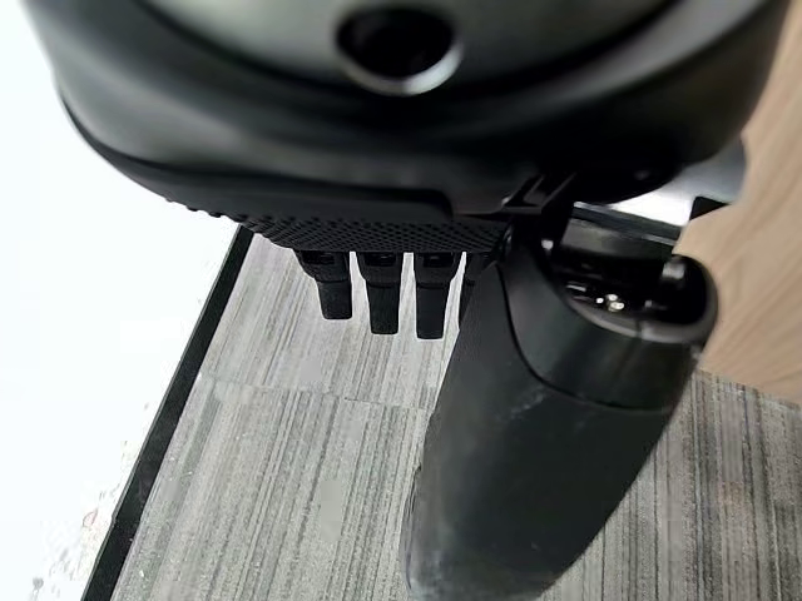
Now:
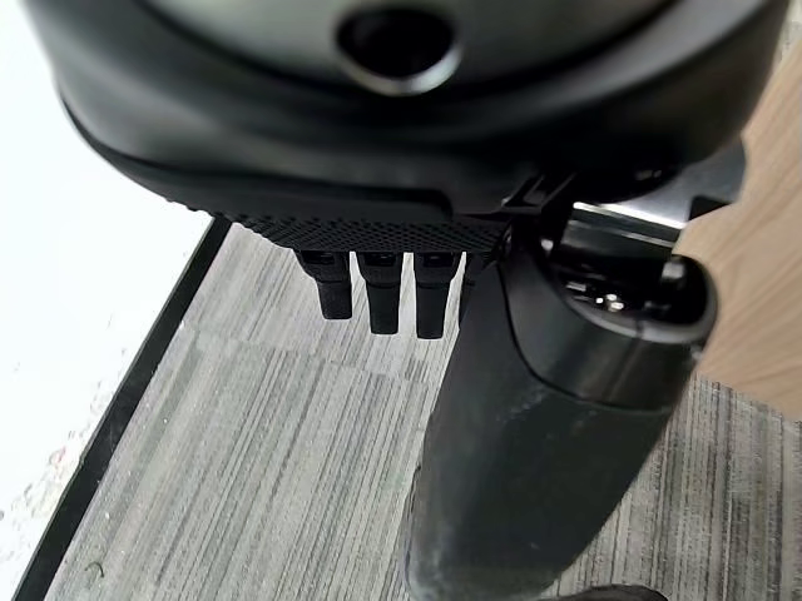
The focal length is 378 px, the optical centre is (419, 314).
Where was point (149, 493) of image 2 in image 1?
[180, 547]
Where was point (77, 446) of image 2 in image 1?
[108, 505]
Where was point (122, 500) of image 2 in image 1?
[154, 556]
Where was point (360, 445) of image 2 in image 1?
[381, 481]
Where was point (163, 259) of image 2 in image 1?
[177, 314]
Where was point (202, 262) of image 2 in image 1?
[214, 312]
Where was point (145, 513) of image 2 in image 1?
[178, 568]
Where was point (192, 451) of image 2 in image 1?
[218, 501]
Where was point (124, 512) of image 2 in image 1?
[157, 569]
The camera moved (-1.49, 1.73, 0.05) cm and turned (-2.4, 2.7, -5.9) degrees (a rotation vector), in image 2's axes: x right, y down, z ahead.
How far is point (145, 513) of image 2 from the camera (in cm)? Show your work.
In image 1: (178, 568)
Lens distortion: small
Without the rotation = (178, 568) rotated by (2.4, -2.7, 5.9) degrees = (134, 527)
Disparity in y = 527 − 513 = 14 px
Pixels from centre = 527 − 314 = 213 px
Depth = (focal length × move down − pixels from centre × move ahead) / disparity = (378 × 1.73 − 213 × 0.05) / 14 = (653.94 − 10.65) / 14 = 643.29 / 14 = 45.9 cm
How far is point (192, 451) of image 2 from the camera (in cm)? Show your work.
In image 1: (218, 501)
Lens distortion: small
Without the rotation = (218, 501) rotated by (2.4, -2.7, 5.9) degrees = (181, 464)
Disparity in y = 464 − 451 = 13 px
Pixels from centre = 464 − 314 = 150 px
Depth = (focal length × move down − pixels from centre × move ahead) / disparity = (378 × 1.73 − 150 × 0.05) / 13 = (653.94 − 7.5) / 13 = 646.44 / 13 = 49.7 cm
